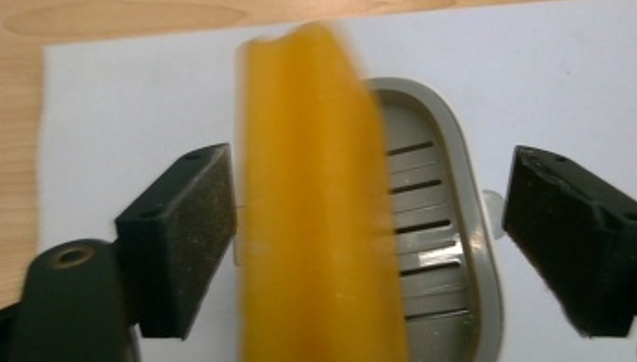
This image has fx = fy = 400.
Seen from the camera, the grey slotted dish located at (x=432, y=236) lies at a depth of 15.4cm.
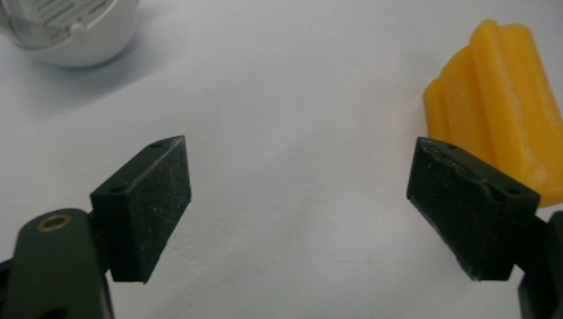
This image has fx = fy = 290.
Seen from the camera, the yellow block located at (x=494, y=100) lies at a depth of 15.1cm.
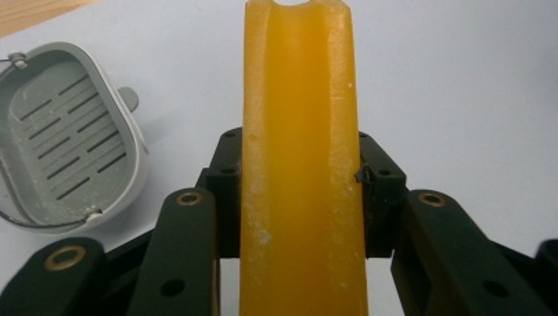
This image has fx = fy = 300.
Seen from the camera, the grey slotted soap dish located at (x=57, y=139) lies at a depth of 19.5cm.
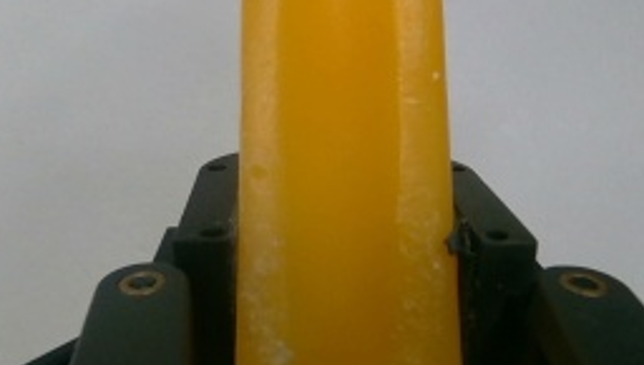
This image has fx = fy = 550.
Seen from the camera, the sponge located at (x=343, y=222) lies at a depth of 8.2cm.
